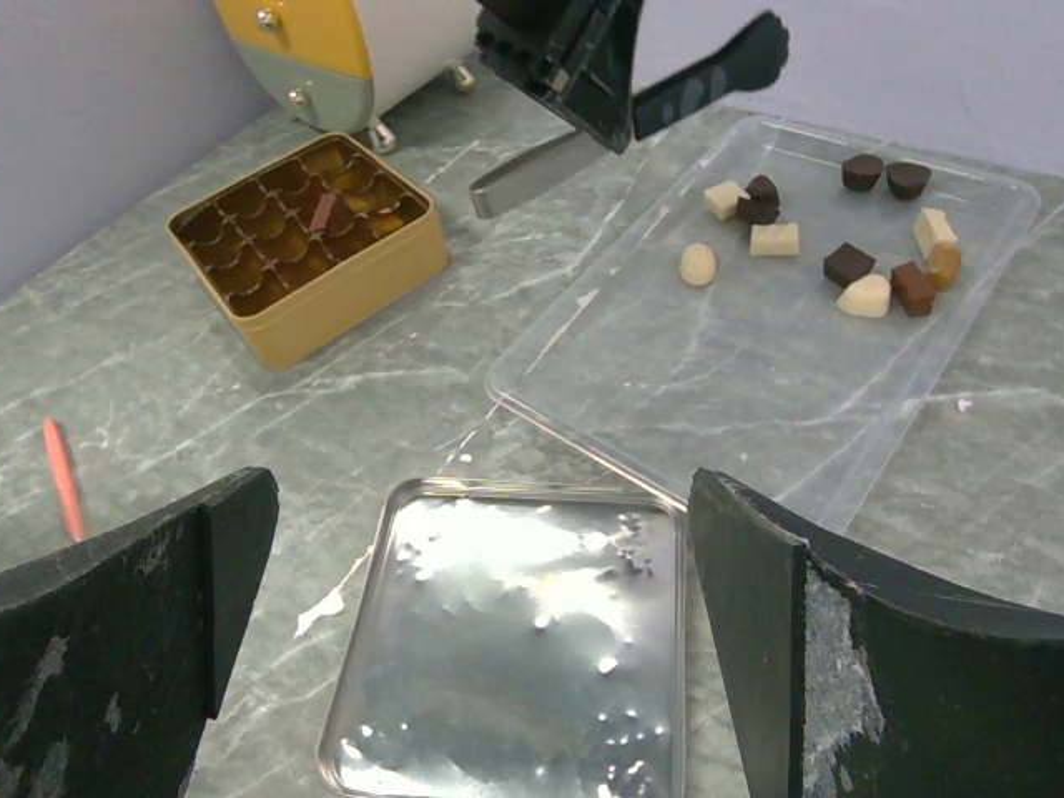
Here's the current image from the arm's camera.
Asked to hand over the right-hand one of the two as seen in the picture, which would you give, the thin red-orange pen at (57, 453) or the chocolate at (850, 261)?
The chocolate.
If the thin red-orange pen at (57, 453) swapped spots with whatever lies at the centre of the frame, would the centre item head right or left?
Left.
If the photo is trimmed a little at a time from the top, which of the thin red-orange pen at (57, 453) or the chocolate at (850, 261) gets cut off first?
The chocolate.
